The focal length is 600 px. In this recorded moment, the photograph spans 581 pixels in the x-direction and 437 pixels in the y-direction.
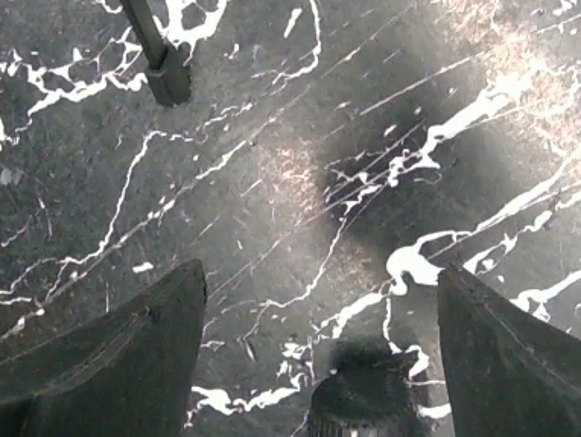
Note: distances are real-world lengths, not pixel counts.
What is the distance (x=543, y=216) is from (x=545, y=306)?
33 mm

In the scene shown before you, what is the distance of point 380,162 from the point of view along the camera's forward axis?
21.5cm

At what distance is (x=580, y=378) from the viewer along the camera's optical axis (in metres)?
0.077

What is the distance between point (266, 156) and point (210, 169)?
0.023 m

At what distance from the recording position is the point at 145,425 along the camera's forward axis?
10.3cm

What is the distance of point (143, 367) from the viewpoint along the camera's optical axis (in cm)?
10.1

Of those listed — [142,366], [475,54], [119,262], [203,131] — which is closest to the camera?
[142,366]

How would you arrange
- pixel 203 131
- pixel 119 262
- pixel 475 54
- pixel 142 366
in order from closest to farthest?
pixel 142 366 → pixel 475 54 → pixel 203 131 → pixel 119 262

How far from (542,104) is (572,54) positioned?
0.019m

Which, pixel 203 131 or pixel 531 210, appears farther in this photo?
pixel 203 131

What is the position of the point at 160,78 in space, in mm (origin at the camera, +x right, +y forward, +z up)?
(-46, 215, 50)

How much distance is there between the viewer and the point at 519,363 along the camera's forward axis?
3.39 inches

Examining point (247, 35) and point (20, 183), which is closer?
point (247, 35)

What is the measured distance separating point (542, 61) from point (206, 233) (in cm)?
13.9

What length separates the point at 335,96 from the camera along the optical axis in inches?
8.43

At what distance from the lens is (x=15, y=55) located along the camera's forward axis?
241mm

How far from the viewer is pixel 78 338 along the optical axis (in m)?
0.098

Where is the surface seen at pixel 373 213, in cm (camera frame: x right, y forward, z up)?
(3.1, 22.0, 0.2)

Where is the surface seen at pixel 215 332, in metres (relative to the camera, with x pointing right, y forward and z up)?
(-0.030, 0.247, -0.046)

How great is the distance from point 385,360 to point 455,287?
0.368 ft

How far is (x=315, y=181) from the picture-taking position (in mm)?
223

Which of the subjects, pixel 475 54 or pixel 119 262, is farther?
pixel 119 262

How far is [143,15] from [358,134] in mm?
83
